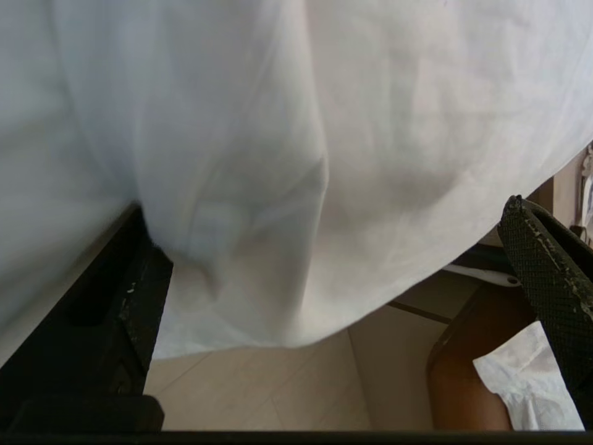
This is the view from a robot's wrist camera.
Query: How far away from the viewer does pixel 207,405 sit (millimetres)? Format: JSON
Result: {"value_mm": 819}
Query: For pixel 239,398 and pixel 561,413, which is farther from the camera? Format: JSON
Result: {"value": "pixel 239,398"}
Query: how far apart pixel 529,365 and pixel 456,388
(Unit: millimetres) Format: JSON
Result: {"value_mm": 140}
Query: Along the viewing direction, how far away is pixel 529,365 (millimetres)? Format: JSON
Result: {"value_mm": 621}
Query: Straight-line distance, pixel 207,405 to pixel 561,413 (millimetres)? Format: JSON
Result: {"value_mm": 659}
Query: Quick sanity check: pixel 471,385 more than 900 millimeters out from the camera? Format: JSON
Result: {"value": false}
